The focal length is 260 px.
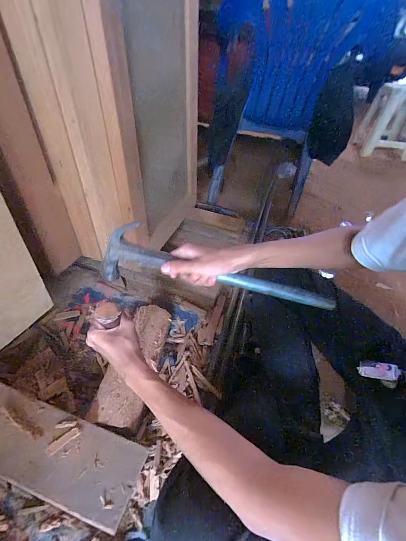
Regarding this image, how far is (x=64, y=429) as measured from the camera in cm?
47.3

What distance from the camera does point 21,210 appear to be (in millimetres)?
691

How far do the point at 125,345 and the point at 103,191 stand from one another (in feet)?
1.370

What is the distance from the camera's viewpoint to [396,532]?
0.170m

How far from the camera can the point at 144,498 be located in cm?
45.1

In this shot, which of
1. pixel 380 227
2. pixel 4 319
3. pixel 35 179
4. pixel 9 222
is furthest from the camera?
pixel 35 179

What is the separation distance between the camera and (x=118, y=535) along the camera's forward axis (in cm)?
41.7

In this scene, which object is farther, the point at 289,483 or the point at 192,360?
the point at 192,360

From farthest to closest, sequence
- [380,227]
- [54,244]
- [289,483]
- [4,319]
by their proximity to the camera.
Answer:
[54,244] > [4,319] > [380,227] > [289,483]

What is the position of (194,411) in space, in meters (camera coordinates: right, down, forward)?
(-0.012, 0.193, 0.353)

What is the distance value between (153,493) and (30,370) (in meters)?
0.389

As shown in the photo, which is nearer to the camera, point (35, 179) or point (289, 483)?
point (289, 483)

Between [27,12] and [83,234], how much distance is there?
491 mm

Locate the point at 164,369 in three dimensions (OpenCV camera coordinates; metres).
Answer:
(-0.096, 0.244, 0.637)

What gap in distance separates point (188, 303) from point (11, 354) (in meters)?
0.466

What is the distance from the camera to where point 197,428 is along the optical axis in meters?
0.326

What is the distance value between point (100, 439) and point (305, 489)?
0.378 m

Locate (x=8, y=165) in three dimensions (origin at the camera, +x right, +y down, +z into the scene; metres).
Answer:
(-0.463, -0.251, 0.618)

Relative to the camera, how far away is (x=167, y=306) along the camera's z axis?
0.790m

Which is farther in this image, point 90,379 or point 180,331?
point 180,331

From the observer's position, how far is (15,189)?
0.657 metres

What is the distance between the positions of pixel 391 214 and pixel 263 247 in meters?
0.173

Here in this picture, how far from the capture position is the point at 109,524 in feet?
1.307
